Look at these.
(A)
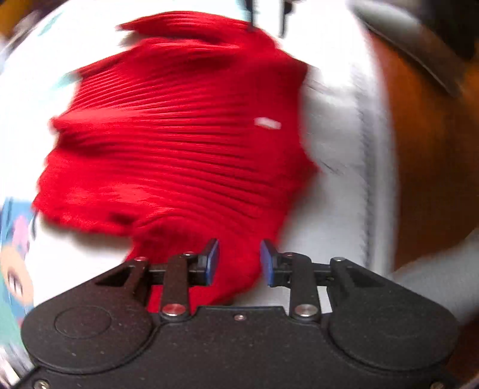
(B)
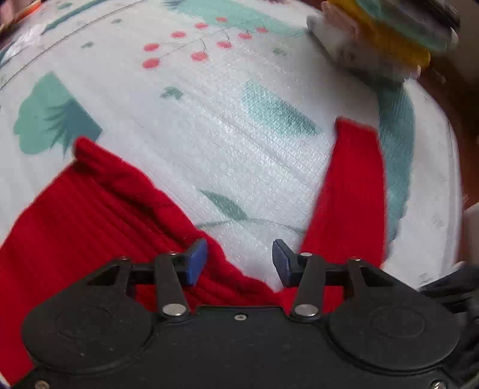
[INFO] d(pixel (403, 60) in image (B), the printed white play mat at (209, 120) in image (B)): 0.359 m
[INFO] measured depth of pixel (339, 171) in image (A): 0.206 m
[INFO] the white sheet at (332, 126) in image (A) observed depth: 0.219 m
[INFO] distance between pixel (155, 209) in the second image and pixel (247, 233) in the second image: 0.075 m
